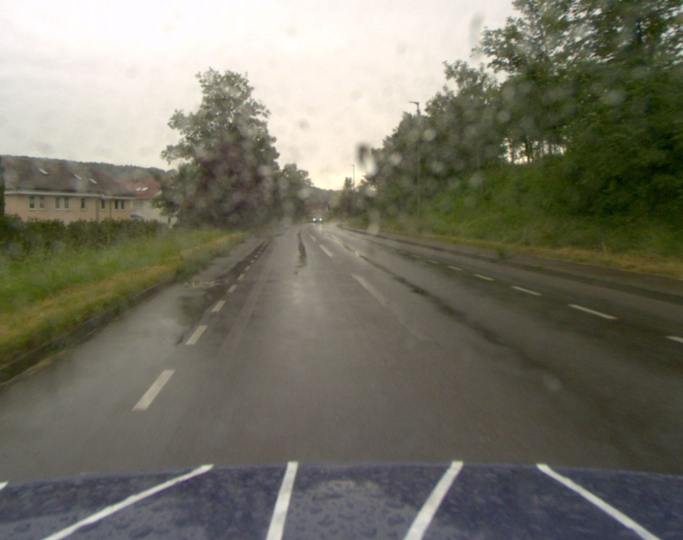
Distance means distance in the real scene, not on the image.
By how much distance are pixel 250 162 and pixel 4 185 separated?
798 inches

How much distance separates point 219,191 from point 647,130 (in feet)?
88.3

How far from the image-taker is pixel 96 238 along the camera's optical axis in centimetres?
1954

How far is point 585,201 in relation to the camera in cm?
1472

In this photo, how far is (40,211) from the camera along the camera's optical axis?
44782mm

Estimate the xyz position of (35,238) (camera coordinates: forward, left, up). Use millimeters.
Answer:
(14396, 9711, 978)

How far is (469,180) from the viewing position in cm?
3467

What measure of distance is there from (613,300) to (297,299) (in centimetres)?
559

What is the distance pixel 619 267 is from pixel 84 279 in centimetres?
1173

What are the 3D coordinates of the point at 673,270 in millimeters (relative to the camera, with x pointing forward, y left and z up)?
(10776, -6689, 45)

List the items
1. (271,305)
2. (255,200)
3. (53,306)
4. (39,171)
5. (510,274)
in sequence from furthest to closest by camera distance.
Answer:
(39,171) > (255,200) > (510,274) > (271,305) > (53,306)

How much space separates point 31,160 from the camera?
4835cm

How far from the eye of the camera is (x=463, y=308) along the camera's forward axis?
28.1 ft

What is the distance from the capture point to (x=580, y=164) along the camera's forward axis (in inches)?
574

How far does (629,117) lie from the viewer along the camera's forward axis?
44.5 feet

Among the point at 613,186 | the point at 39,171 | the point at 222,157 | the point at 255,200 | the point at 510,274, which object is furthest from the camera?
the point at 39,171

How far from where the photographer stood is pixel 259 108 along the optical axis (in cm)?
4326

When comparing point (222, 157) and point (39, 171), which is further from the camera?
point (39, 171)

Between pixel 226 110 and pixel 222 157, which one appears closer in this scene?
pixel 222 157

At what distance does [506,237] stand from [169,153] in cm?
3569

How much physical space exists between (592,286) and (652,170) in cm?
578

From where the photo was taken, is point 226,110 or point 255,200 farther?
point 226,110

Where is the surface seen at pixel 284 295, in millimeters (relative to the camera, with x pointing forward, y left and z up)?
(9973, 1229, -491)
